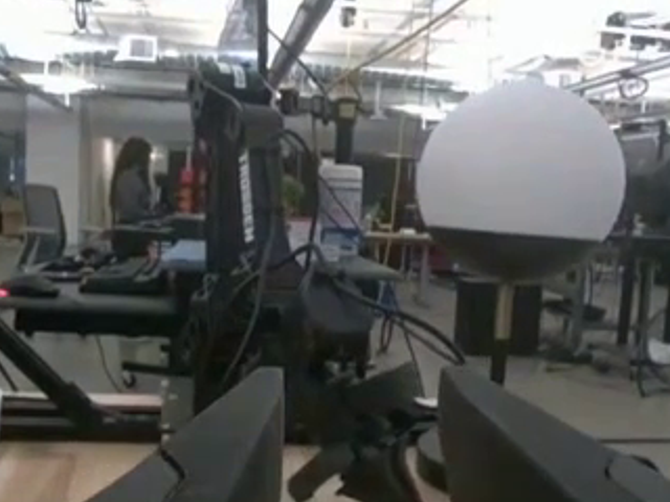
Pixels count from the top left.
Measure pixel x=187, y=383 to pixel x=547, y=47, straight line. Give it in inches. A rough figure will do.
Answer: Just about 194 inches.
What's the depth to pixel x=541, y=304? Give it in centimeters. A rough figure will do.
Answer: 505 centimeters or so.
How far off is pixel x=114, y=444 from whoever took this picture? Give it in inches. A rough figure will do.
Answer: The camera is 28 inches from pixel x=114, y=444.
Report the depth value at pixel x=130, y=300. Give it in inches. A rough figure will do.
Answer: Depth: 51 inches.
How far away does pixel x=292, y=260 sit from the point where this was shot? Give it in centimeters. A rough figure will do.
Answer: It's roughly 67 centimeters from the lens.
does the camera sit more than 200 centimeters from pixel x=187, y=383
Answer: no
